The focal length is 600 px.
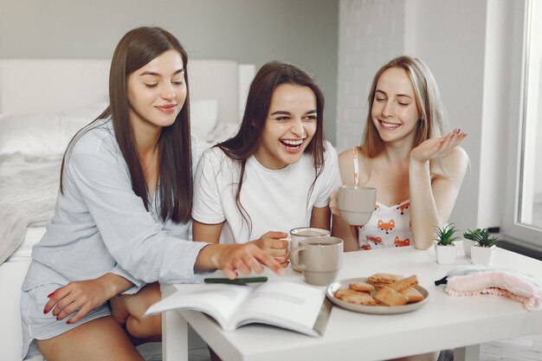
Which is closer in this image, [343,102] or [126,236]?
[126,236]

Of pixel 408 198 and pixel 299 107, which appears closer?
pixel 299 107

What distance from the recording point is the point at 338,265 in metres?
1.20

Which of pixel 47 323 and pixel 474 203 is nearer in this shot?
pixel 47 323

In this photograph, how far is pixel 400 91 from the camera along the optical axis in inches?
73.2

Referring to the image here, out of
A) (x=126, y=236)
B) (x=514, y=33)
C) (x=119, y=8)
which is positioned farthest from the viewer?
(x=119, y=8)

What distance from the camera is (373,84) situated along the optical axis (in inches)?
77.8

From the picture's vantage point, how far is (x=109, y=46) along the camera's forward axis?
3971 mm

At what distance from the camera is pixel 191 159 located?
1727 mm

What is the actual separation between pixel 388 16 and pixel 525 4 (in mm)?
975

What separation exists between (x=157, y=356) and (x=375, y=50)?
269cm

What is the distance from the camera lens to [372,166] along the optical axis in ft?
6.48

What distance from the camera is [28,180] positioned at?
2.53 metres

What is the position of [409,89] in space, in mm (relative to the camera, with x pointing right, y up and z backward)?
(429, 282, -1860)

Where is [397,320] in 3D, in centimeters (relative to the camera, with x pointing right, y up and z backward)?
(22, -24, -103)

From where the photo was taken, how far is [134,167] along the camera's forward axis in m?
1.51

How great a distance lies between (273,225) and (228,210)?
140mm

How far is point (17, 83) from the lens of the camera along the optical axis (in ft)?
12.3

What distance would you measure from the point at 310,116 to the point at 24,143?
7.08ft

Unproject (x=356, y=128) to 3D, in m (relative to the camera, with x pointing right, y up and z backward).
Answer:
(0.61, 0.37, -4.27)

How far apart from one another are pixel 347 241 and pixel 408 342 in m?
0.89

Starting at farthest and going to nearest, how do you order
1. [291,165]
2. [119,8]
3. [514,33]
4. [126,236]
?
[119,8], [514,33], [291,165], [126,236]

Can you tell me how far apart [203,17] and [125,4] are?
20.8 inches
